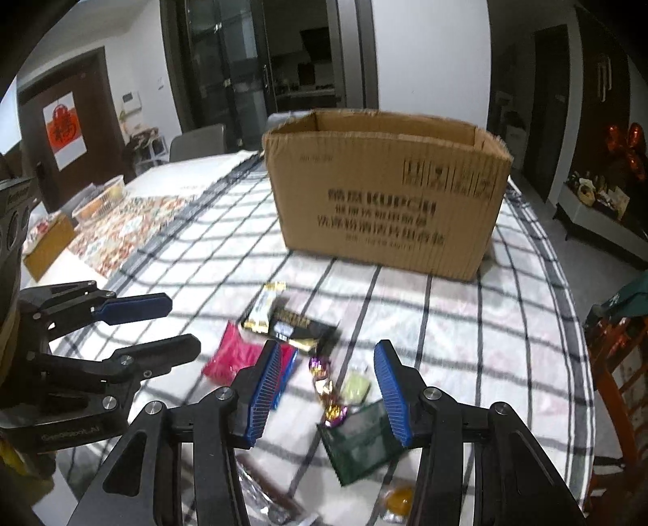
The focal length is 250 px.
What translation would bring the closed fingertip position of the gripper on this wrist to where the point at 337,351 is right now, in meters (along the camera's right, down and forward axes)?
(0.007, 0.027, 0.084)

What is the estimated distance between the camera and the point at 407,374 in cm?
8.9

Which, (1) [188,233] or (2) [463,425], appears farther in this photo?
(1) [188,233]

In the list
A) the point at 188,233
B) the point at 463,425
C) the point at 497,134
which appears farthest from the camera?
the point at 497,134

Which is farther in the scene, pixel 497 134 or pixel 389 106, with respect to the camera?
pixel 497 134

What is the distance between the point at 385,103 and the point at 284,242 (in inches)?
47.37

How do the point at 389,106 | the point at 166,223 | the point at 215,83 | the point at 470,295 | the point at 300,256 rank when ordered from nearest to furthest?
the point at 470,295, the point at 300,256, the point at 166,223, the point at 389,106, the point at 215,83

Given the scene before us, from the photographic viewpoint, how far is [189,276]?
30.2cm

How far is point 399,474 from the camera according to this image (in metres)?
0.133

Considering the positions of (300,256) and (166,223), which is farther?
(166,223)

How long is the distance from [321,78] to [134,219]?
3.606 meters

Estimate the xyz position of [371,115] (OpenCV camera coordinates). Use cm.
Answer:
(5.7, -21.6, 27.5)

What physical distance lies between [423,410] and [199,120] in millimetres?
2254

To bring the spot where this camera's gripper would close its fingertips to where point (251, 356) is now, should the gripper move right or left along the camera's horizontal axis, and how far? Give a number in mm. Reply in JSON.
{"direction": "left", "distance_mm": 62}

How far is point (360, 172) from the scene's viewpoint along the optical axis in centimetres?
20.3

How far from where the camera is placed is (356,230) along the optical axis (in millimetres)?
253

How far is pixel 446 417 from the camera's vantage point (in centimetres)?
6.2

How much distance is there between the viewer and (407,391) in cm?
7.9

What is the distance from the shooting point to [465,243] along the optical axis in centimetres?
21.5

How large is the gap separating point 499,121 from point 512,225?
3.320 m

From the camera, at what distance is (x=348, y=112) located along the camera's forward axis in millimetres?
282

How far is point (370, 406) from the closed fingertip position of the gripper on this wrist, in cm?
7.6

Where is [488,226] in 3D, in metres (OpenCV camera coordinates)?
(0.147, -0.048, 0.191)

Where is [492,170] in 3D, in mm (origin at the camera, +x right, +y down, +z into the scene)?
(132, -87, 154)

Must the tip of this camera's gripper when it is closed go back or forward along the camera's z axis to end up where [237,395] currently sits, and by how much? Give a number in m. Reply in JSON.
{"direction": "back", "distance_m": 0.055}

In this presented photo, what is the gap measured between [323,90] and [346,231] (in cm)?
331.4

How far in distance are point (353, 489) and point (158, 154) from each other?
243.1 centimetres
